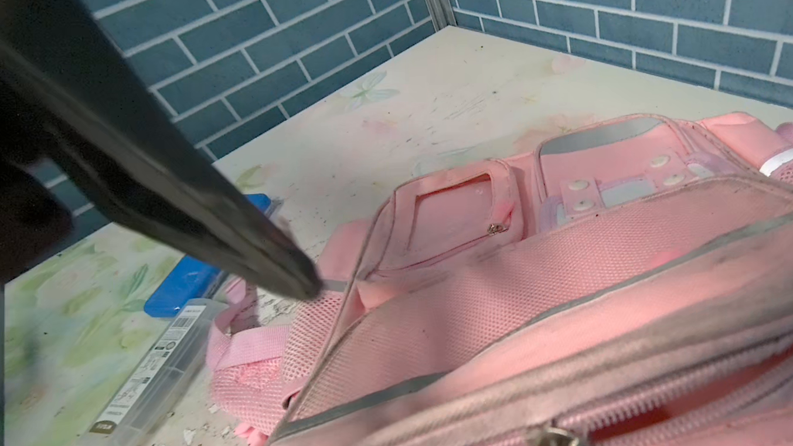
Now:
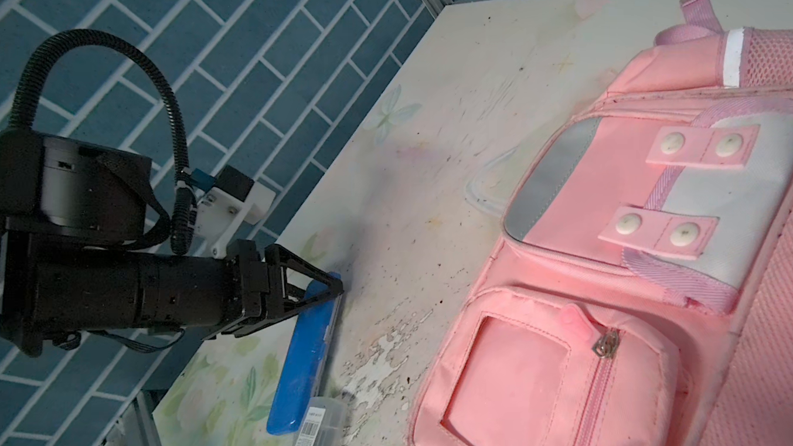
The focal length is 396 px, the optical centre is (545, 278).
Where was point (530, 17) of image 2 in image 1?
[514, 58]
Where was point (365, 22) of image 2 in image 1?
[372, 10]
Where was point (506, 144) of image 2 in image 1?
[462, 143]
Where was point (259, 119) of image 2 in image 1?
[240, 49]
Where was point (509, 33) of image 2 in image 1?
[494, 64]
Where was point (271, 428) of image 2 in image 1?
[148, 308]
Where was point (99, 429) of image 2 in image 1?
out of view
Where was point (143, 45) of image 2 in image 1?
out of view
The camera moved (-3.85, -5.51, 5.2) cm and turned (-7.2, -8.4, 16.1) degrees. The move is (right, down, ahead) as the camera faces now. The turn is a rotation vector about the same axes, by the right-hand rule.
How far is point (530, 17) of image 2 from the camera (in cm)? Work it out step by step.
Same point in image 1: (514, 58)
Lens distortion: small, but non-square pixels can throw off triangulation
Depth: about 52.1 cm
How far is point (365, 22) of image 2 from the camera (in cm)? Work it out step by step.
Same point in image 1: (372, 10)
Lens distortion: small, but non-square pixels can throw off triangulation
Depth: about 62.3 cm
